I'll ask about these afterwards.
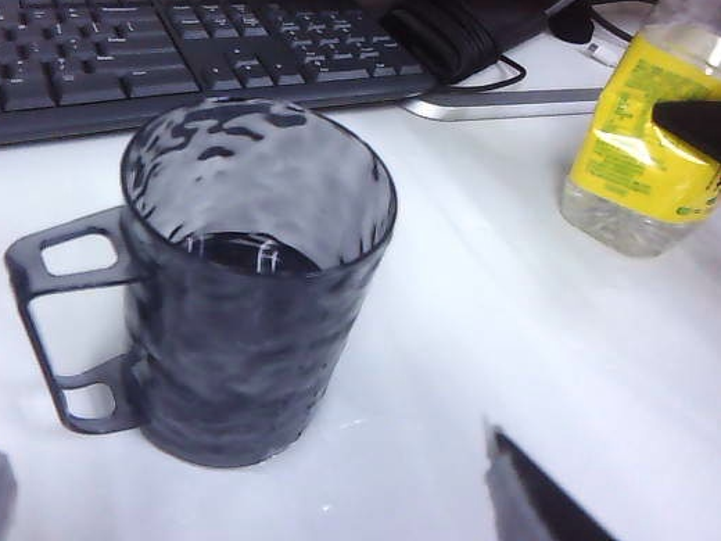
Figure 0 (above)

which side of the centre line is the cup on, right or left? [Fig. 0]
left
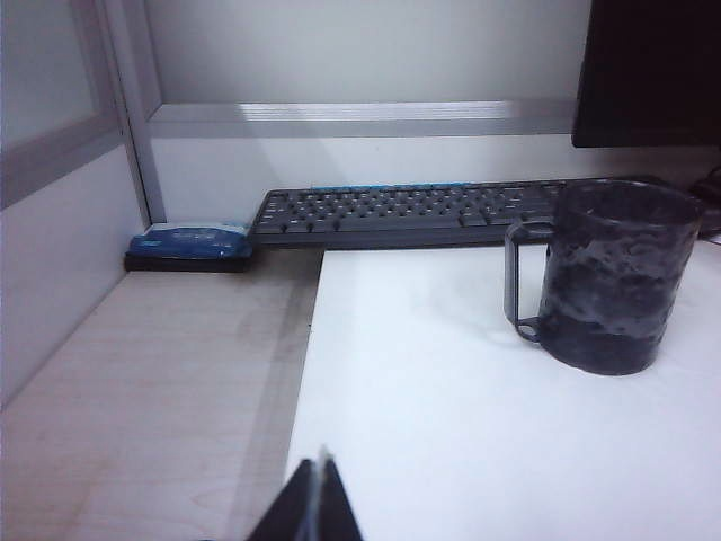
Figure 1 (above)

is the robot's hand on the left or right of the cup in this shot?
left
